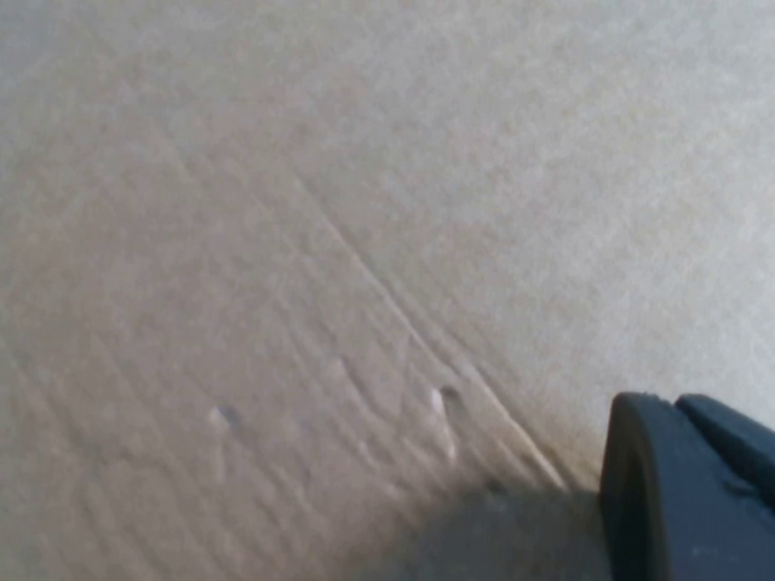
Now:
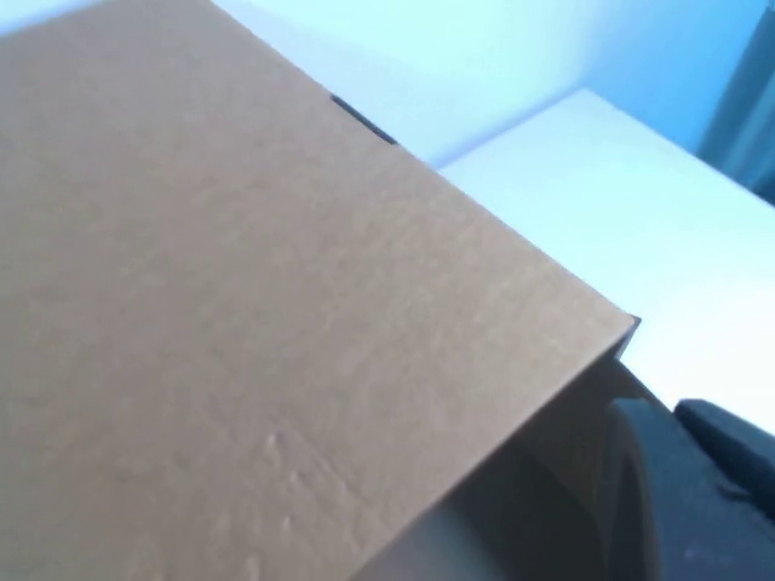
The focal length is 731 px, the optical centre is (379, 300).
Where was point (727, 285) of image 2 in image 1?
out of view
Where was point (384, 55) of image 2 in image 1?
out of view
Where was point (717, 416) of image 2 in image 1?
on the gripper
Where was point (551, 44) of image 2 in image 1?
out of view
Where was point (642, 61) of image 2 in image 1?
out of view
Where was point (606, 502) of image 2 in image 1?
on the gripper
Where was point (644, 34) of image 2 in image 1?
out of view
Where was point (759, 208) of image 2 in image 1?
out of view
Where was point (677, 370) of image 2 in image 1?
out of view
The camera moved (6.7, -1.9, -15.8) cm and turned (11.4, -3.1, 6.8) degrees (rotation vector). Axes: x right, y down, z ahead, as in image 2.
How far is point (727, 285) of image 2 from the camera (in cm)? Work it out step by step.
Match in image 1: out of view, so can't triangulate
Depth: about 72.0 cm
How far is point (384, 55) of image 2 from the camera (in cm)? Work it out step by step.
Match in image 1: out of view, so can't triangulate
Depth: about 63.4 cm
